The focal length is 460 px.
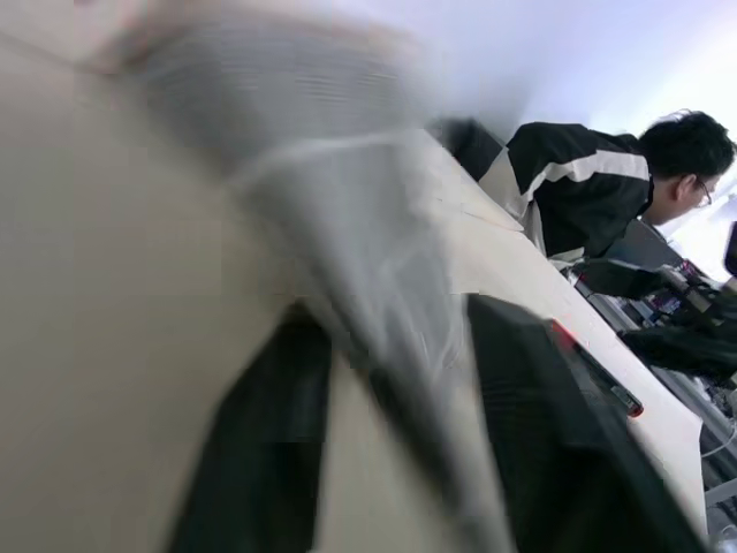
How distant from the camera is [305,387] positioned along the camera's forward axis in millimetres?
65

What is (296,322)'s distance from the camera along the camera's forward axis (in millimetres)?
72

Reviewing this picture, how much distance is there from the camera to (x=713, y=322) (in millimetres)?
298

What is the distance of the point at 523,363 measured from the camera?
0.069 meters

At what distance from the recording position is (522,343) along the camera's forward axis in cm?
7.2

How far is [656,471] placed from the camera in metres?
0.060
